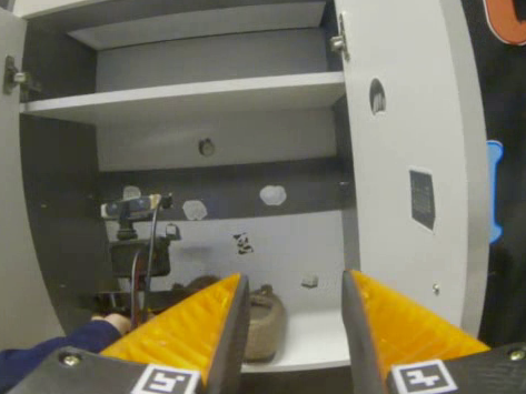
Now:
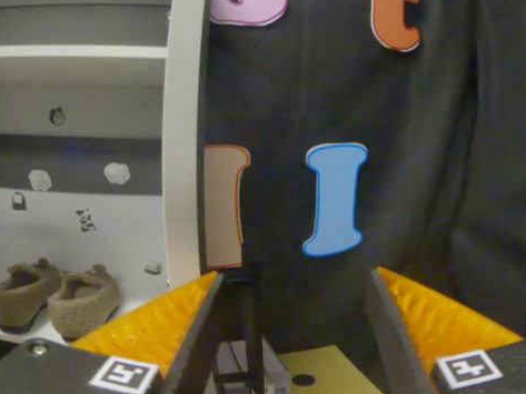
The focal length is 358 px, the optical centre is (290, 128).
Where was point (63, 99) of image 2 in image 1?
[211, 130]
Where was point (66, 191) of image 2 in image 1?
[221, 218]
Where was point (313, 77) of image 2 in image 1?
hidden
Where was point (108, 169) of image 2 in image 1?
[264, 192]
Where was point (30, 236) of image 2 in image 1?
[187, 265]
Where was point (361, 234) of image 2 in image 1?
[502, 228]
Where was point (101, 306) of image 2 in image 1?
[277, 326]
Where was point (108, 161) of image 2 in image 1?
[263, 184]
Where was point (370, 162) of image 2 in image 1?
[506, 157]
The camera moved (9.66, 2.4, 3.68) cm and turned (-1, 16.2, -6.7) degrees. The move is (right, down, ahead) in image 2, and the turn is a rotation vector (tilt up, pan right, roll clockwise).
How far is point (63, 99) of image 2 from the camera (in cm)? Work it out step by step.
In image 1: (211, 130)
Lens distortion: too large to triangulate
Depth ≈ 61.5 cm
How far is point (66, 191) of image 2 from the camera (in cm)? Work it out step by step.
In image 1: (221, 218)
Lens distortion: too large to triangulate
Depth ≈ 60.4 cm
